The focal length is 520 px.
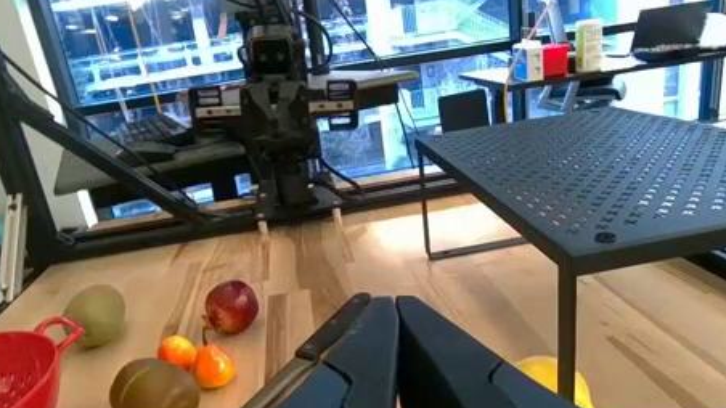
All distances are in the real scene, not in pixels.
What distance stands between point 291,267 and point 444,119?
3.184 m

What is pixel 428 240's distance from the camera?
586mm

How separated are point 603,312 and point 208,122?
0.437 m

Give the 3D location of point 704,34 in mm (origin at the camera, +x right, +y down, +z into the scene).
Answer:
(1678, -832, 2615)

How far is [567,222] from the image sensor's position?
28.0 centimetres

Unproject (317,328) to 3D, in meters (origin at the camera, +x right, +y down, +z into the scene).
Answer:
(-0.042, 0.114, 0.472)

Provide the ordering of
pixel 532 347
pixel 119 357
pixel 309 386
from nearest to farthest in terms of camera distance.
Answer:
pixel 309 386 → pixel 532 347 → pixel 119 357

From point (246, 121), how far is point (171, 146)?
524mm

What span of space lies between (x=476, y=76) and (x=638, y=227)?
8.994 feet

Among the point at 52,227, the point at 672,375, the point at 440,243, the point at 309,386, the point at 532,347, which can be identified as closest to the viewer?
the point at 309,386

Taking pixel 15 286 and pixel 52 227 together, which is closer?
pixel 15 286

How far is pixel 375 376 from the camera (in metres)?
0.069

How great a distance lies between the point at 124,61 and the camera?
11.506 ft

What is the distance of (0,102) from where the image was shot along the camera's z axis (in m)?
0.653

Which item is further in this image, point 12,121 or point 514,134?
point 12,121

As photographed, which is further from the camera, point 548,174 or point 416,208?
point 416,208

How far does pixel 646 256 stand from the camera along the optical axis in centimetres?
24.8

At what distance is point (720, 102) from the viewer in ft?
11.895

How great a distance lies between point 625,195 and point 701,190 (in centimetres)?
4.0

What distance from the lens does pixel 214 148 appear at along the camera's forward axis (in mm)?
1060

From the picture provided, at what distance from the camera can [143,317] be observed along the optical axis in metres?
0.537

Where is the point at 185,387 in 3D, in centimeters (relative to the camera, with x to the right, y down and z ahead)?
(-12.5, 12.9, 35.8)

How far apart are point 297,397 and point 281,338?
41.8cm
